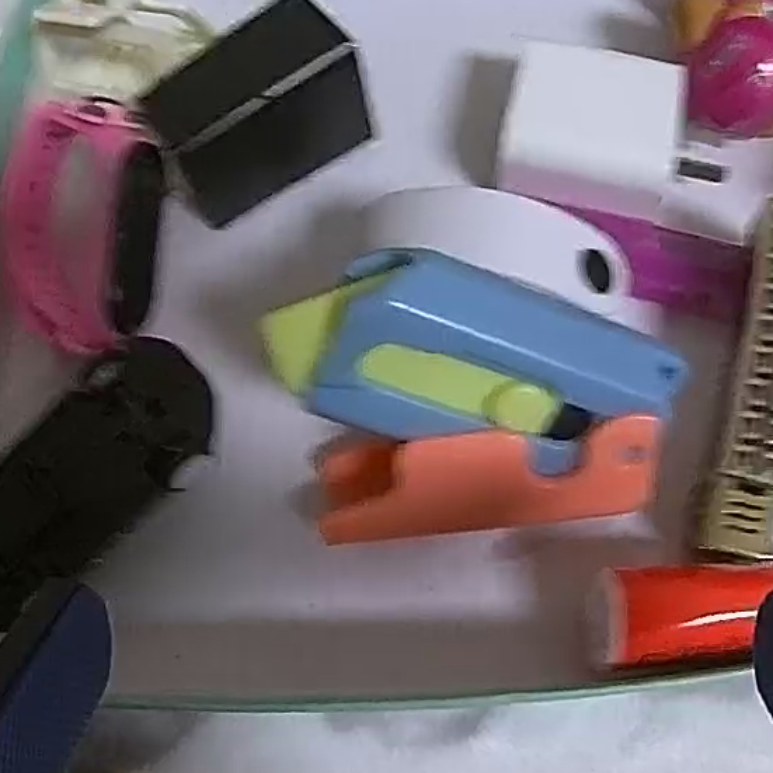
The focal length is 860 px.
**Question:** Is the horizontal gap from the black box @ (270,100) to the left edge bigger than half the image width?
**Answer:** No.

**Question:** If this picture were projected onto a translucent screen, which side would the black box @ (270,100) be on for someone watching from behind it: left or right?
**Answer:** Right.

